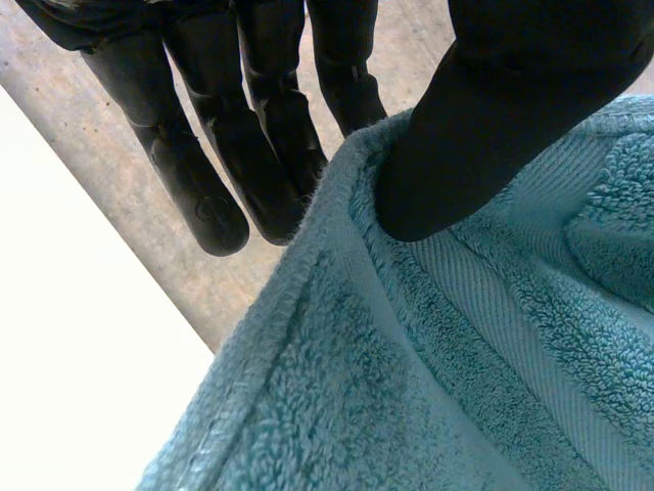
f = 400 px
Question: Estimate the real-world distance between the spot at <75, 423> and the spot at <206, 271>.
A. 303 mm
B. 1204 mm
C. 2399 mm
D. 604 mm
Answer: A

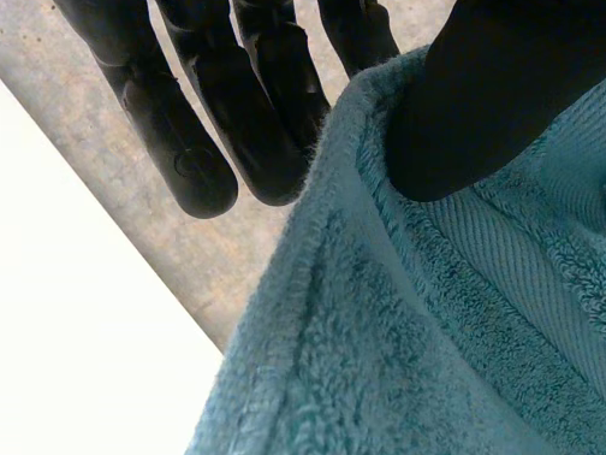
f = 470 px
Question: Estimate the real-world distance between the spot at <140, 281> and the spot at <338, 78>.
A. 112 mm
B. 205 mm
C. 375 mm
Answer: C

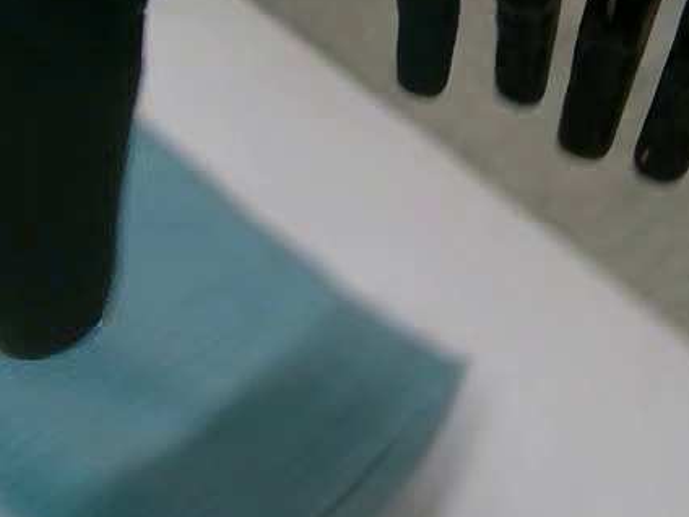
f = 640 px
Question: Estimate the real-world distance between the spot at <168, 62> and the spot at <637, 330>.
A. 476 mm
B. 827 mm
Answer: A

